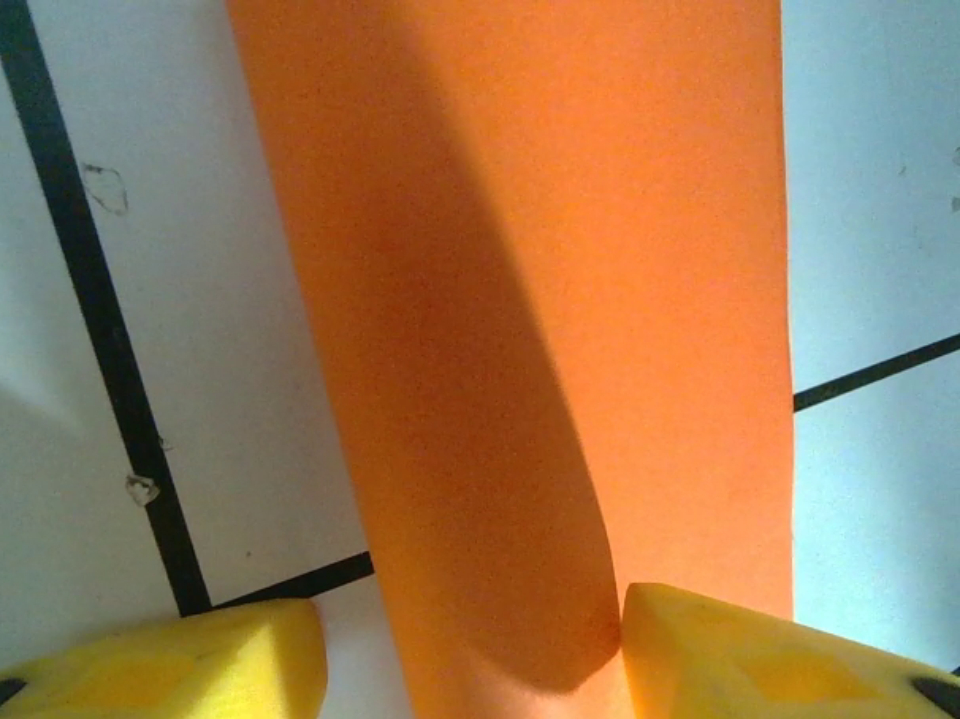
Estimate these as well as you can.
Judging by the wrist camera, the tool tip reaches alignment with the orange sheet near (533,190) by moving up.
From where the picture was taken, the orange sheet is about 8.8 cm away.
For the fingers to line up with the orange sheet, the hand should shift 1.0 cm to the right.
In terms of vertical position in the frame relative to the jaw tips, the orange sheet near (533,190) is further up.
